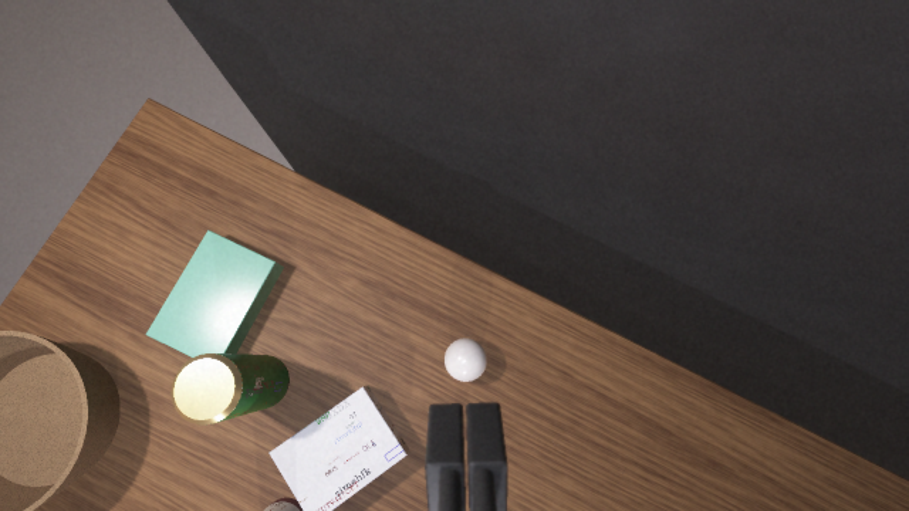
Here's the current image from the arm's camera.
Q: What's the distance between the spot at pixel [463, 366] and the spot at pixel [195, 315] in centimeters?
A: 26.7
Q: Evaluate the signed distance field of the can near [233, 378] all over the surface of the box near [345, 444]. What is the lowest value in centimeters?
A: 3.7
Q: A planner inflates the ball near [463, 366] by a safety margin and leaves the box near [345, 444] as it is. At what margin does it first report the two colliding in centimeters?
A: 7.4
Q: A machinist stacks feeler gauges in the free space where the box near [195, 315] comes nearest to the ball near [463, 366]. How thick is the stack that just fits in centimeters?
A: 19.4
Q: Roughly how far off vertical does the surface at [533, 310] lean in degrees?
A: 90
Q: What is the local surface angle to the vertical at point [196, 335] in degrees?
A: 90
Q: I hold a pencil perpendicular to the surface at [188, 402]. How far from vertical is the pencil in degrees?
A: 0
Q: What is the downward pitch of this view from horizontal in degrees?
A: 78
